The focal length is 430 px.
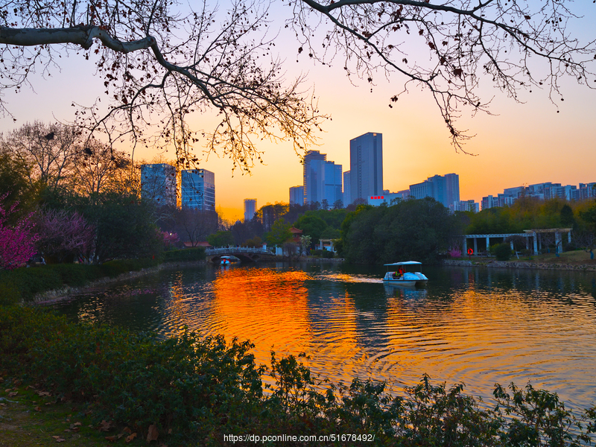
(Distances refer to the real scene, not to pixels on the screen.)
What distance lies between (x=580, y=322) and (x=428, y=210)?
39903 mm

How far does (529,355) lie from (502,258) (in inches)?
1562

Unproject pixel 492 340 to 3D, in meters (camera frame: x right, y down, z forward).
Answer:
(6.29, 3.78, 14.03)

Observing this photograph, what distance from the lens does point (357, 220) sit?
198 ft

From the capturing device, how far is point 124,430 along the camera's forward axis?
15.1 feet

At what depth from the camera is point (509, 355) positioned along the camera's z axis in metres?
12.1

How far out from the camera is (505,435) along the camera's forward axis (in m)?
4.07

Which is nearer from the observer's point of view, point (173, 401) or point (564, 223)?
point (173, 401)

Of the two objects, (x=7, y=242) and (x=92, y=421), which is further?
(x=7, y=242)

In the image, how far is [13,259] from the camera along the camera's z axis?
40.4 ft

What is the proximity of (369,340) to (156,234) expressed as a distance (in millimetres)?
28285

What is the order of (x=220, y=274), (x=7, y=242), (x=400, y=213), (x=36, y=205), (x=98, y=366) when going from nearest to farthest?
(x=98, y=366), (x=7, y=242), (x=36, y=205), (x=220, y=274), (x=400, y=213)

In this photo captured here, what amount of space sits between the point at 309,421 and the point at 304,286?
1084 inches

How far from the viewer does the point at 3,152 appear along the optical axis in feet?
77.2

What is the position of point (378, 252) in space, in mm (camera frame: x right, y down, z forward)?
(10432, 3747, 56273)

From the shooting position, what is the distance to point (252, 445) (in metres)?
3.82

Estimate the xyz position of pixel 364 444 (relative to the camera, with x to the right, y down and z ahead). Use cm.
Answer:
(58, 193, 377)

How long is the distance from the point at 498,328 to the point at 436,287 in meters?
14.2

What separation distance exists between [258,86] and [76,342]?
4612 mm

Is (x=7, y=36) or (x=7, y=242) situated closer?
(x=7, y=36)

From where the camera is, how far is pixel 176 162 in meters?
6.21

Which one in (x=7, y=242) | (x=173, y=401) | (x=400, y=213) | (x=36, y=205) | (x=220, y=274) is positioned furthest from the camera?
(x=400, y=213)

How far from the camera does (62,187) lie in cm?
2975
